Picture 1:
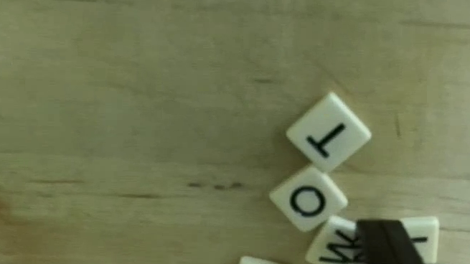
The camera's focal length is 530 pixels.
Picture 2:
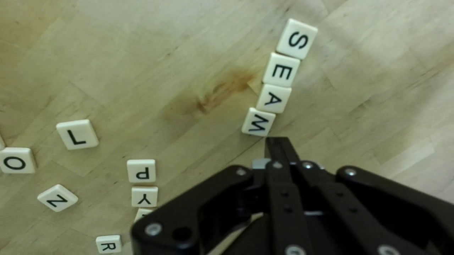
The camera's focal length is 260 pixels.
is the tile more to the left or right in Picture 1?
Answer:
right
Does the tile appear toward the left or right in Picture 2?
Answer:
left
